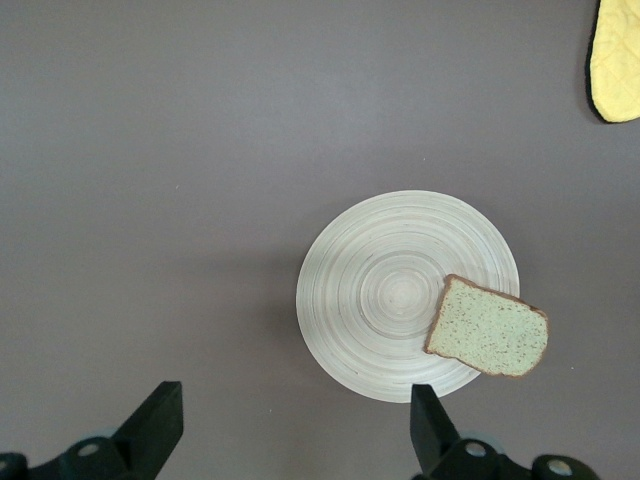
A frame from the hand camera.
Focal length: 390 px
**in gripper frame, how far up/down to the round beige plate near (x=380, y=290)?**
3.5 cm down

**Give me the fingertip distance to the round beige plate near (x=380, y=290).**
38.9 cm

